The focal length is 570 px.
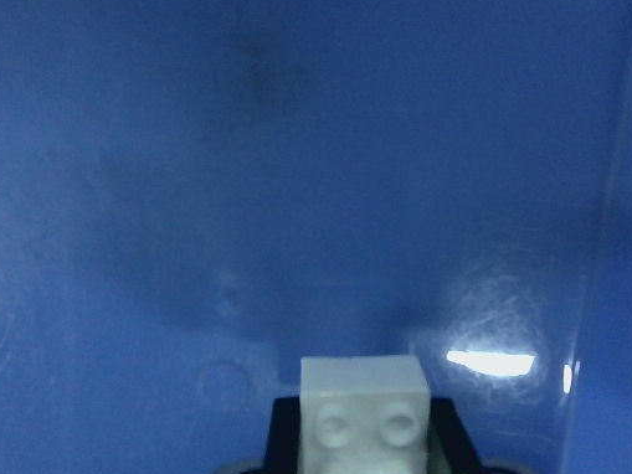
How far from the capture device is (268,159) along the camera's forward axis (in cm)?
15.8

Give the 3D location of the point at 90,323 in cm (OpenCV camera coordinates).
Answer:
(-6.6, 2.5, 16.9)

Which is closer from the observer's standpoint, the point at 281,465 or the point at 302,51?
the point at 281,465

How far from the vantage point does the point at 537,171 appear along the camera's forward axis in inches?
6.19

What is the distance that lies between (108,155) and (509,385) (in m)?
0.13

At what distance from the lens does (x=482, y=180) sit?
0.16 m

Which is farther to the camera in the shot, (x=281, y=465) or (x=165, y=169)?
(x=165, y=169)

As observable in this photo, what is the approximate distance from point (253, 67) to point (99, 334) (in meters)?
0.09

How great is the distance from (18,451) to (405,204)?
0.14 m

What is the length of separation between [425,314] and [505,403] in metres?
0.04

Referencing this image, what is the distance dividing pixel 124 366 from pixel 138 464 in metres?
0.03

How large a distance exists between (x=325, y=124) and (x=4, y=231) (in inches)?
3.77

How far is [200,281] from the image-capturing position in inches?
6.52

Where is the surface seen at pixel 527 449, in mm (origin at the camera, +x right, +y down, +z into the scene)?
(64, 65, 175)

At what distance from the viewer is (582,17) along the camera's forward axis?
148 mm

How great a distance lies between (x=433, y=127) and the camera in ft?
0.51

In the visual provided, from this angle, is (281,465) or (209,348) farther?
(209,348)

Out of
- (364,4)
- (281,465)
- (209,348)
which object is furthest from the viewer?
(209,348)

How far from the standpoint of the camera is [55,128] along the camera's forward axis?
0.16 meters

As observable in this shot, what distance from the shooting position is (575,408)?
17.2 centimetres

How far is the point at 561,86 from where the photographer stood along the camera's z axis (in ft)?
0.50

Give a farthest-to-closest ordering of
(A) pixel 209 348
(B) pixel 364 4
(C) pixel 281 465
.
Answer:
(A) pixel 209 348 → (B) pixel 364 4 → (C) pixel 281 465

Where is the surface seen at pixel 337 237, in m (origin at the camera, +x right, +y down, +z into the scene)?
(0.006, 0.000, 0.162)
